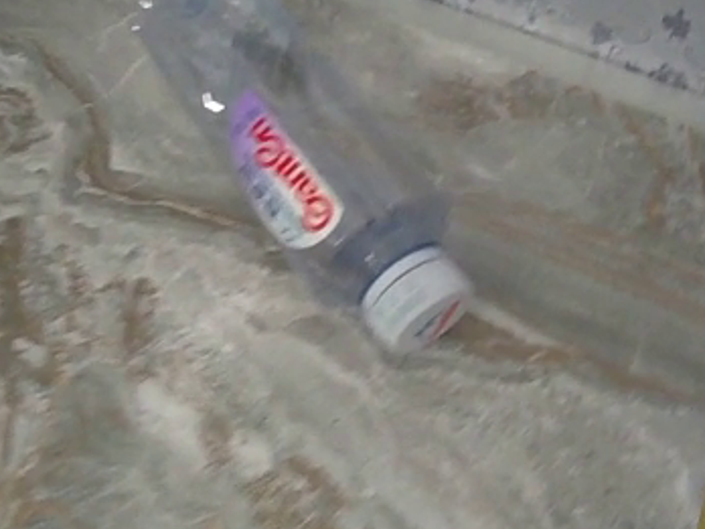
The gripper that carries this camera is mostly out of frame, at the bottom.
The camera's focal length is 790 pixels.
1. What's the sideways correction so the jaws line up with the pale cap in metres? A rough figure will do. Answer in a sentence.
Seen from the wrist camera, the pale cap is offset from the fingertips by 0.03 meters right.
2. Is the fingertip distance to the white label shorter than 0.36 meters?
yes
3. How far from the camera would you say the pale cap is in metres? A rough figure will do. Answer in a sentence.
Relative to the camera, the pale cap sits at a depth of 0.24 meters.
